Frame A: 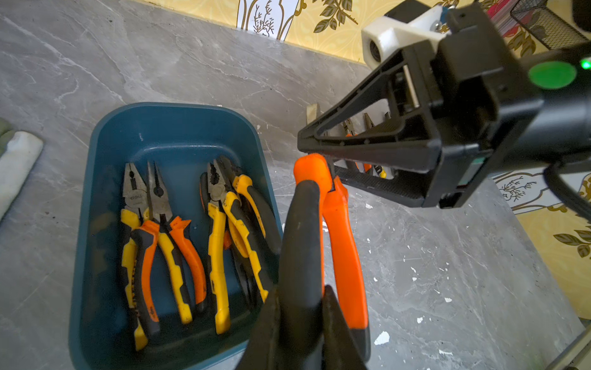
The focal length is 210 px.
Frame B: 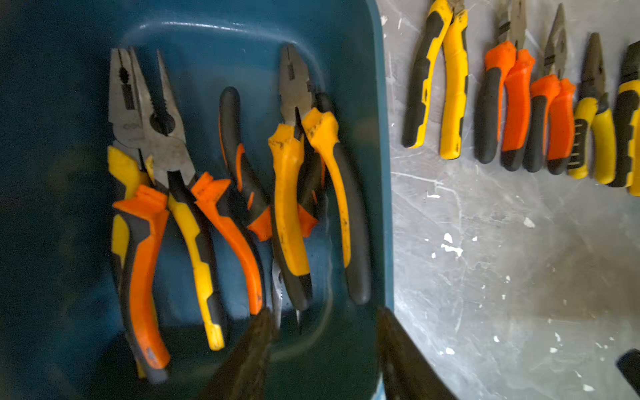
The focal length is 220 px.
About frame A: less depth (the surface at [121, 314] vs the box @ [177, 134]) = surface at [121, 314]
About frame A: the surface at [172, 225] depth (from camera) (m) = 0.229
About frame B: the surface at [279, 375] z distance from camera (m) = 0.148
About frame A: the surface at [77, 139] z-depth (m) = 0.250
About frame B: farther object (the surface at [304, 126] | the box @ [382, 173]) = surface at [304, 126]
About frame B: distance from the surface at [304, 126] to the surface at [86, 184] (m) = 0.119
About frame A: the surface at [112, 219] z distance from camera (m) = 0.213
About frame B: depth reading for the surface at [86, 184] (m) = 0.115
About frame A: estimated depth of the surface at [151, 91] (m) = 0.313
